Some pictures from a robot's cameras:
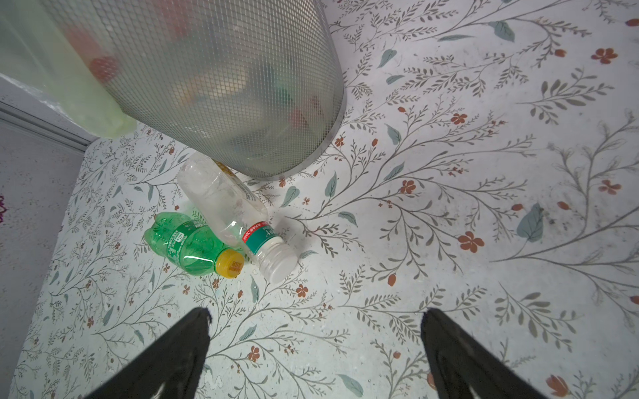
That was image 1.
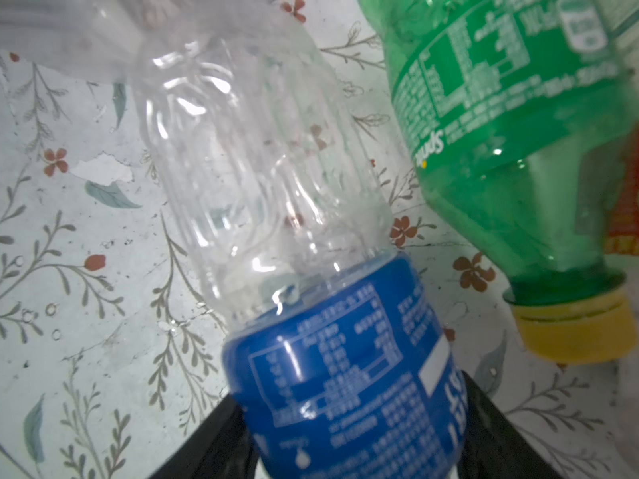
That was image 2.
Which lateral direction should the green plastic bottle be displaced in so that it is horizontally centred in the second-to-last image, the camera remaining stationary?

right

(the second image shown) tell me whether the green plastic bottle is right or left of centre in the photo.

right

